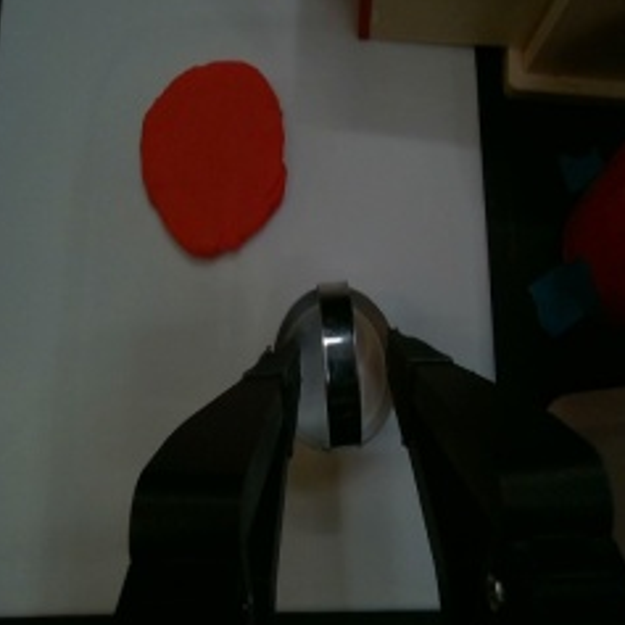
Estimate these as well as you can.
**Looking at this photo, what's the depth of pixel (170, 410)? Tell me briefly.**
8.0 in or so.

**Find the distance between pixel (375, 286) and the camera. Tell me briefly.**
About 8.2 in.

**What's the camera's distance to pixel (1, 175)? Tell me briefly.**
That's 8.7 in.

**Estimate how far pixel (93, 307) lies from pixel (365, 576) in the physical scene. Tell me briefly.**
Best guess: 6.6 in.

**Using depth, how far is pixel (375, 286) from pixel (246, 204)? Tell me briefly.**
That's roughly 2.8 in.

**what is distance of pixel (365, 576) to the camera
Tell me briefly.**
The depth is 7.6 in.

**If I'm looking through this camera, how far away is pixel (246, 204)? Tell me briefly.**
Its depth is about 8.1 in.

